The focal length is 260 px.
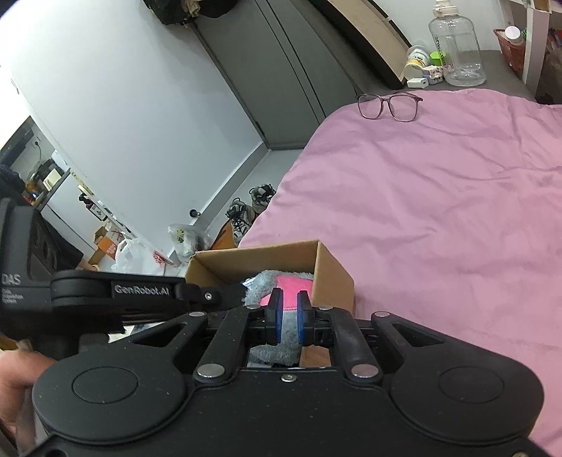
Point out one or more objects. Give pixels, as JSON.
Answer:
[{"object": "plush toy", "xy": [281, 285]}]

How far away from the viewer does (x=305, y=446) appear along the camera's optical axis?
0.034 m

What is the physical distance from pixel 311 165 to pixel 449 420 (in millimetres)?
431

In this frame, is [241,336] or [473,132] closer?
[241,336]

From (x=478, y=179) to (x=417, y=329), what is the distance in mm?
289

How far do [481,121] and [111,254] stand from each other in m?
1.898

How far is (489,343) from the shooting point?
16.0 centimetres

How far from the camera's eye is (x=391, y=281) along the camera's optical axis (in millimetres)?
251

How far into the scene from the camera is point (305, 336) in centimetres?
9.3

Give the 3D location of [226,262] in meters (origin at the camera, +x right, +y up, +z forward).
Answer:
(-0.066, -0.033, 0.270)

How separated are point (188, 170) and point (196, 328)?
1.324 meters

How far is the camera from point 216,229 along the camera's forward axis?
51.94 inches

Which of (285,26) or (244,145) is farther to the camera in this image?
(244,145)

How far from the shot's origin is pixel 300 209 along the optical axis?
1.263 ft

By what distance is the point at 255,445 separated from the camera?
0.034 metres

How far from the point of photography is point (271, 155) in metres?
1.575

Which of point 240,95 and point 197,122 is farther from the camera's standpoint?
point 240,95

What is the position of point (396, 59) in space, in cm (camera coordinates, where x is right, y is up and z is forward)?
(31.1, 49.5, 59.1)
